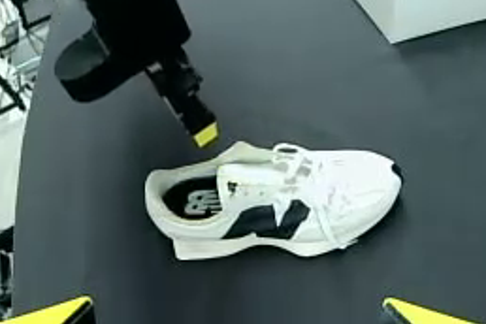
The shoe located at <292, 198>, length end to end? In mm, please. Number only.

278

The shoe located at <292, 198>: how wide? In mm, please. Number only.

108

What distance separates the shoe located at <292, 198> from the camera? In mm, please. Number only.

410

